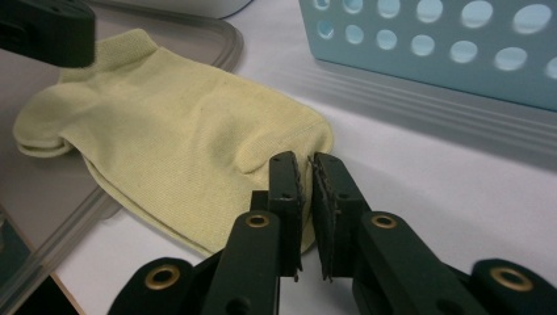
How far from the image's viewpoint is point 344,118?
5.22 inches

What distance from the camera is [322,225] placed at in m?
0.080

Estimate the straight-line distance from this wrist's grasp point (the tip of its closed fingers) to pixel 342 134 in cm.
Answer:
3.1

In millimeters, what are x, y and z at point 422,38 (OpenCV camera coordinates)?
(58, -47, 113)

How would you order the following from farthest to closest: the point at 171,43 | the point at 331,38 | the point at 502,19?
the point at 171,43, the point at 331,38, the point at 502,19

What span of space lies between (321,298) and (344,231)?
36mm

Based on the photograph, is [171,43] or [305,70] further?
[171,43]

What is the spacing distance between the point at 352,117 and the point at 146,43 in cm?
13.4

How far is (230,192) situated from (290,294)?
0.041 meters

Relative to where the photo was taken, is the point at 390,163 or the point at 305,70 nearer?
the point at 390,163

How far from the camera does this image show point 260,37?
0.185 meters

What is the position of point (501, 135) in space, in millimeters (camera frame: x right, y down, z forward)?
(86, -8, 109)

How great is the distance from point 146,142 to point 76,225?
0.052m

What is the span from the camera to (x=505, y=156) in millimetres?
104

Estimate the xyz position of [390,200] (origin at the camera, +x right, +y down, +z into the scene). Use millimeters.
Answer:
(42, 16, 106)

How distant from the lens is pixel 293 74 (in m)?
0.158

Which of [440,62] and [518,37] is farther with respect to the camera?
[440,62]

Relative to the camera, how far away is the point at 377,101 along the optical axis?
0.438ft

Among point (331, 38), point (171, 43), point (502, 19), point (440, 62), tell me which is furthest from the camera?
point (171, 43)

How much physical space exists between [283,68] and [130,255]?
0.396 feet

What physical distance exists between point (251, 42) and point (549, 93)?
0.495 ft

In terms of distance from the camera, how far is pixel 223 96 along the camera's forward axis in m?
0.146

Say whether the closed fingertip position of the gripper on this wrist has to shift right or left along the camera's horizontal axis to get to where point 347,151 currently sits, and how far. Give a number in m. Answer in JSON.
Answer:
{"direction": "right", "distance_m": 0.021}

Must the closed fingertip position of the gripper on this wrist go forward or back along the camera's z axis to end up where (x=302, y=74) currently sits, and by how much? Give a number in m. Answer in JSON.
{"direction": "forward", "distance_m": 0.044}

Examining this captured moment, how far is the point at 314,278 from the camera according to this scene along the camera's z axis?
0.319 ft

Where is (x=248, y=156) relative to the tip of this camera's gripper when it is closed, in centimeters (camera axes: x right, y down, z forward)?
(-2.0, -0.7, 0.0)

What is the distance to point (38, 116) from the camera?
15.8cm
